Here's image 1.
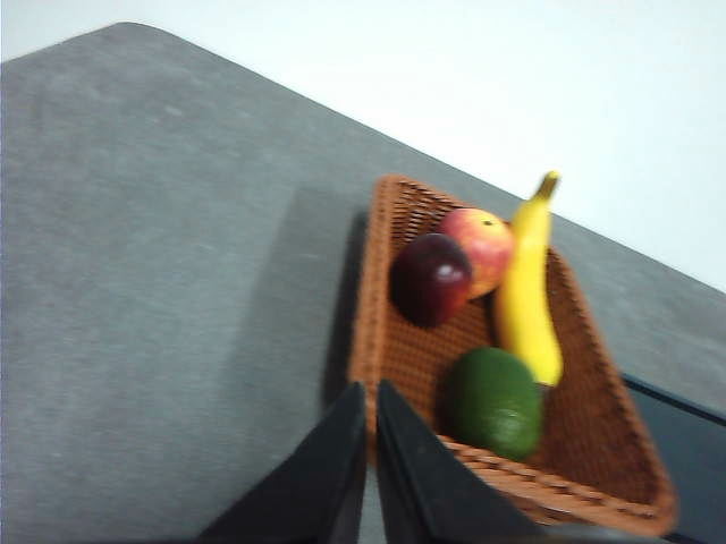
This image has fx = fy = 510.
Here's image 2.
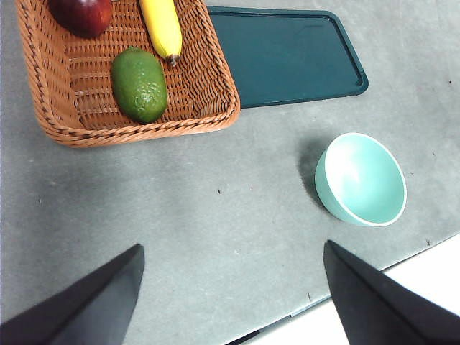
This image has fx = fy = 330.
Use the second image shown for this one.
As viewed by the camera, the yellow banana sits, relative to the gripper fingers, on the left.
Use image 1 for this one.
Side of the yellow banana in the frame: right.
